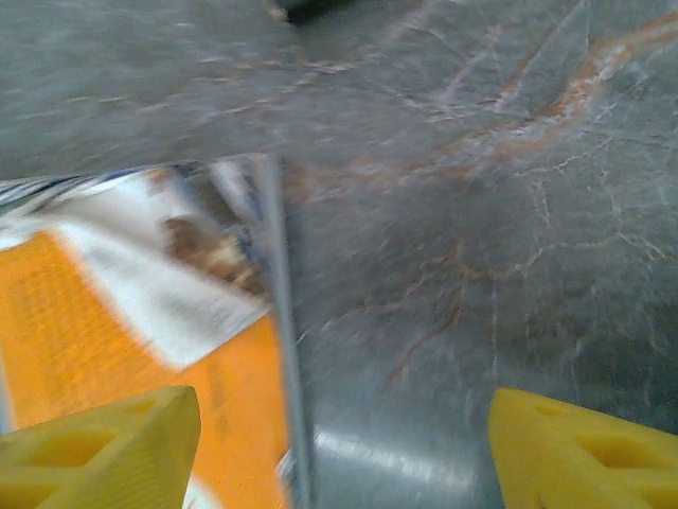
> Which one is more distant from the lens: the surface at (x=288, y=481) or the surface at (x=617, y=339)?
surface at (x=288, y=481)
> Looking at this photo, what's the depth of the surface at (x=496, y=409) in inches? Number only.
3.6
> Distance of the surface at (x=307, y=235) from camera < 2.2 inches?
No.
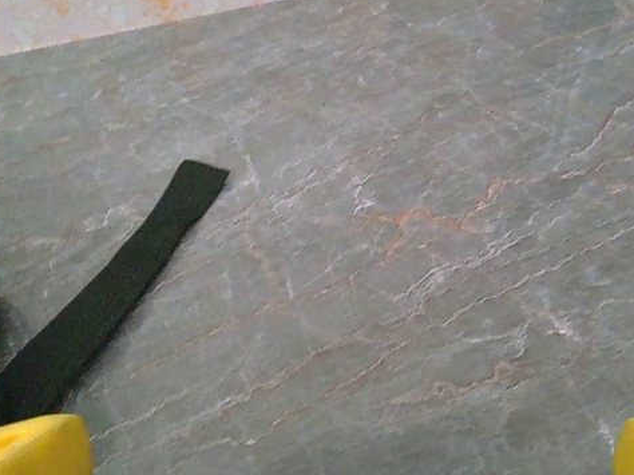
> Which one is more distant from the lens: the surface at (x=483, y=217) or the surface at (x=492, y=447)?
surface at (x=483, y=217)
> Looking at this photo, what's the depth of the surface at (x=431, y=135) in inches? Number only.
10.7
> Distance of the surface at (x=464, y=371) from camera < 3 inches?
No.
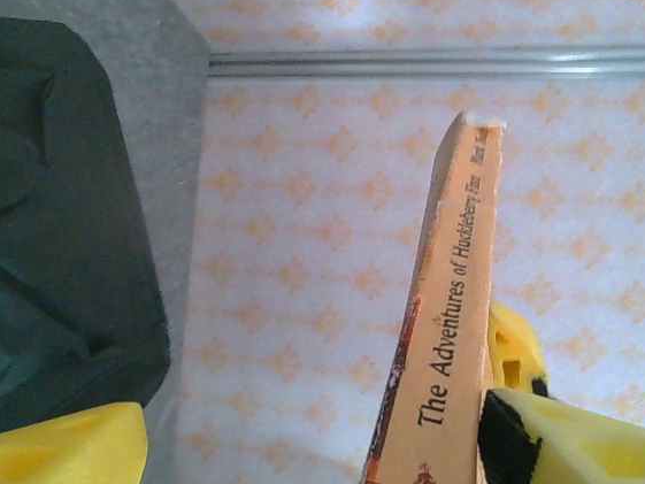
> Which one is more distant from the lens: the surface at (x=232, y=113) or the surface at (x=570, y=294)?
surface at (x=232, y=113)
> Looking at this photo, what's the depth of the surface at (x=356, y=83) in inches? Number only.
28.4
> Distance of the surface at (x=389, y=116) from camera < 18 inches?
No.
